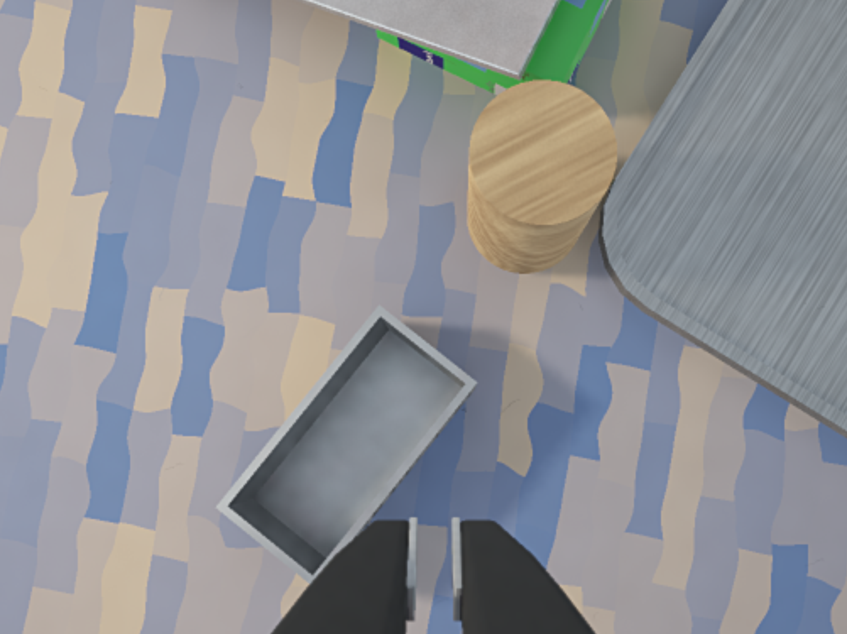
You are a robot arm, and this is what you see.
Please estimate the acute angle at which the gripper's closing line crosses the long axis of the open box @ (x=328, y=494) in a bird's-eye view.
~52 deg.
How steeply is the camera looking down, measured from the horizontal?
~81 deg.
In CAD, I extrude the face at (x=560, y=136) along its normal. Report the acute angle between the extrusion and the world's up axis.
~0 deg.
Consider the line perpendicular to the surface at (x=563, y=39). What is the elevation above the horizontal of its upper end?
~90 deg.
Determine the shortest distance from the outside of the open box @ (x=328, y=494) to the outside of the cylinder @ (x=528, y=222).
~4.7 cm.
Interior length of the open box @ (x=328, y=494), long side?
~9.1 cm.
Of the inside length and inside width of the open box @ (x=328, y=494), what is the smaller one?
~4.1 cm.
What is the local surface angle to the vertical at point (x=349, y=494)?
~90 deg.
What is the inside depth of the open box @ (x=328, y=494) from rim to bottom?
~3.7 cm.
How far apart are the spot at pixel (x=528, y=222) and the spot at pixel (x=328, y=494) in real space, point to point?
~14.3 cm.
